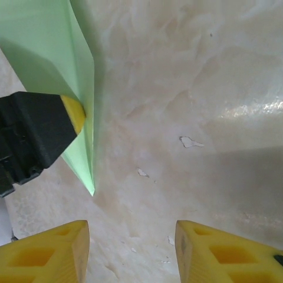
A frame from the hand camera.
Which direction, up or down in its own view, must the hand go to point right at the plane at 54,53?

Up

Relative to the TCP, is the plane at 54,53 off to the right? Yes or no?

No

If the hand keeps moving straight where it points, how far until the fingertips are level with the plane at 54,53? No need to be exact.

Around 151 millimeters

